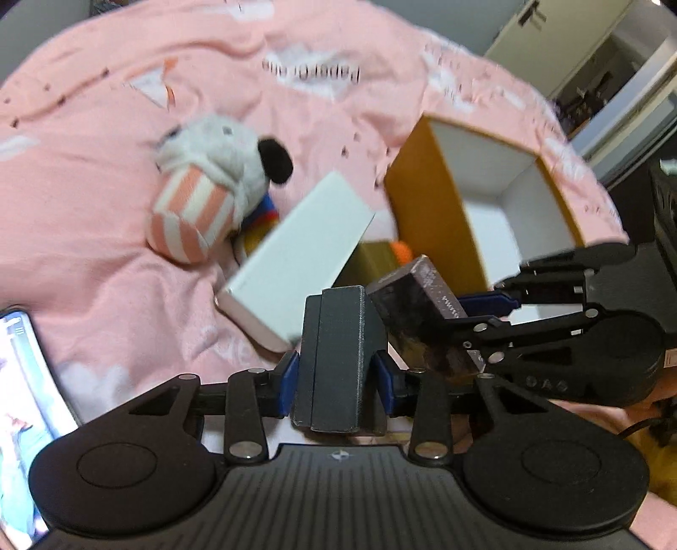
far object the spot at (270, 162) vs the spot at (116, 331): The spot at (270, 162)
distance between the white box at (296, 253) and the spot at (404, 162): 0.20 m
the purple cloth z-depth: Not visible
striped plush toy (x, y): (210, 203)
